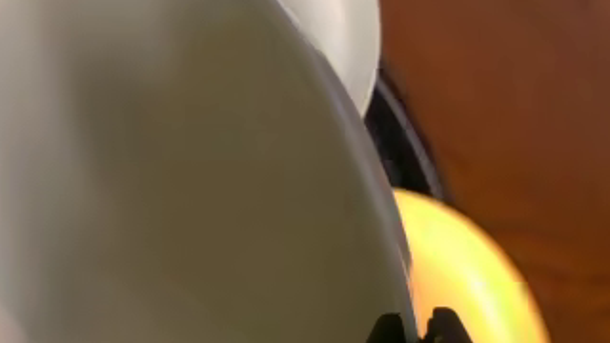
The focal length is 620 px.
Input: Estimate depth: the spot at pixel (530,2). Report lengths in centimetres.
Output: 44.7
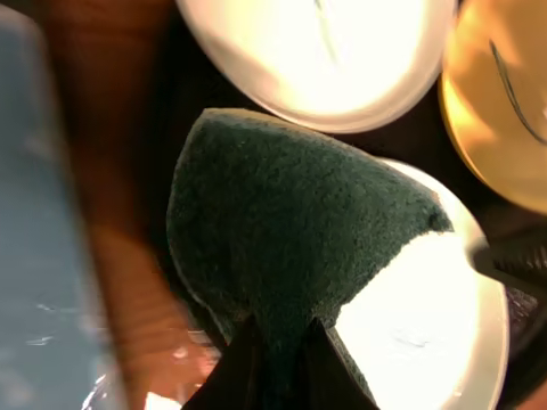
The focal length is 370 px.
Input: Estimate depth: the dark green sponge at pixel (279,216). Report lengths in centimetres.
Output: 8.5
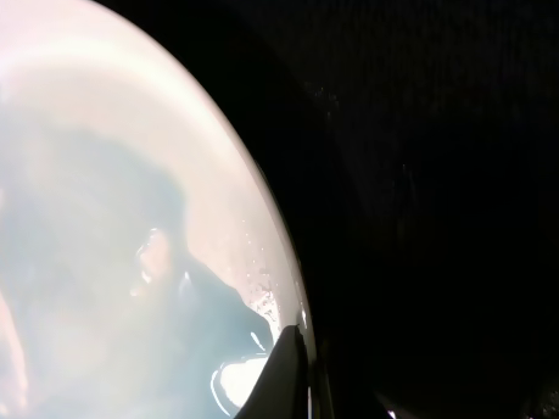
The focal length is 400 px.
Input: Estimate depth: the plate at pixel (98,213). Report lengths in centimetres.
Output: 12.4
